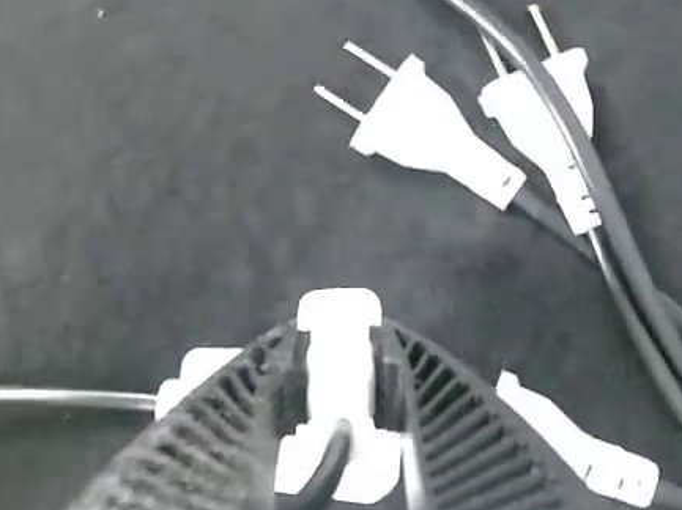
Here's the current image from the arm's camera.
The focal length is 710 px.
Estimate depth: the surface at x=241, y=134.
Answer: 181 millimeters
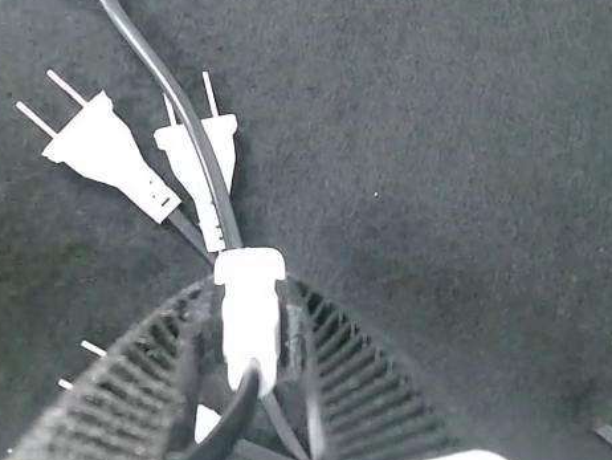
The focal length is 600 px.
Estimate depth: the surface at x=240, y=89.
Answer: 186 millimeters
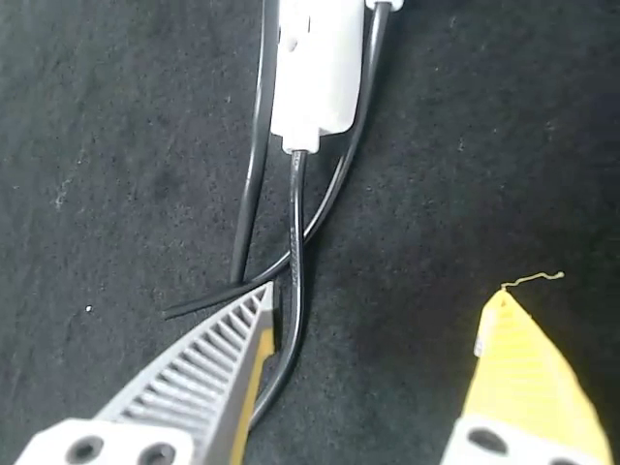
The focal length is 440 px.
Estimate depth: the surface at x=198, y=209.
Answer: 170 millimeters
